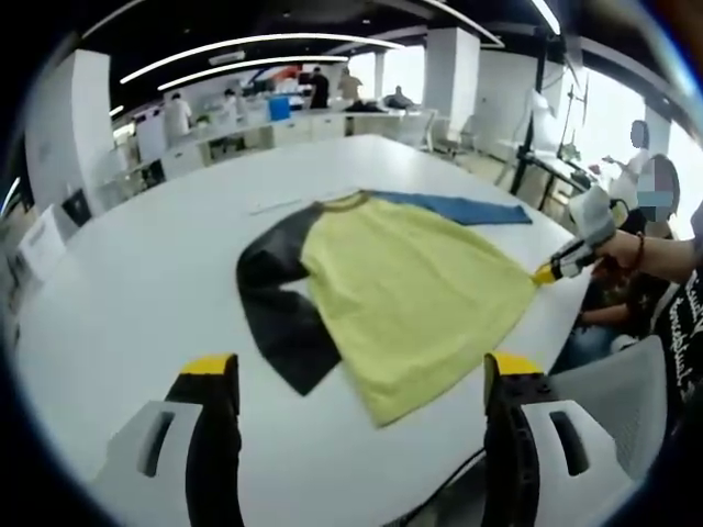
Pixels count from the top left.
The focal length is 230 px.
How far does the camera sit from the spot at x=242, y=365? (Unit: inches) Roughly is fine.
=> 9 in.
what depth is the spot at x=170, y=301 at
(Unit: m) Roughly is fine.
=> Roughly 0.28 m from the viewpoint.
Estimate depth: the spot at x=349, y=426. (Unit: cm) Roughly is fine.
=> Close to 18 cm.
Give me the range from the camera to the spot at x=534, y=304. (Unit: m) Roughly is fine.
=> I'd say 0.29 m.
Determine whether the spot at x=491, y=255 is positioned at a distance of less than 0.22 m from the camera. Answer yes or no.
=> No
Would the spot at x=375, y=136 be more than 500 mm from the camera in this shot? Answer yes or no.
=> Yes
